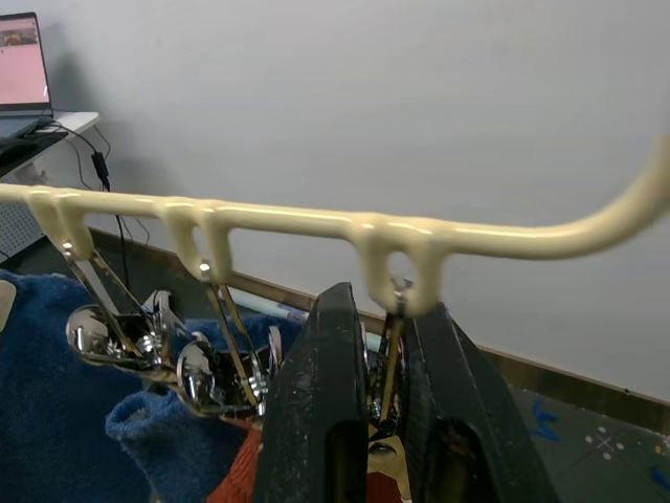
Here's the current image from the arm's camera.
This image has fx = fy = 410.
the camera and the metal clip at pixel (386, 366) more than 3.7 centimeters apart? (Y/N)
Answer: Y
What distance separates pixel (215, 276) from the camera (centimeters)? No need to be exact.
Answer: about 8 centimeters
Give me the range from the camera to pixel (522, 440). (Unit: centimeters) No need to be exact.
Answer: about 6 centimeters
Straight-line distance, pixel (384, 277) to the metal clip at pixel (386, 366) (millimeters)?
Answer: about 20 millimeters
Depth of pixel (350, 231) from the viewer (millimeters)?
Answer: about 69 millimeters
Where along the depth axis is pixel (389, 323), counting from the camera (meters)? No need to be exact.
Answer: about 0.08 meters
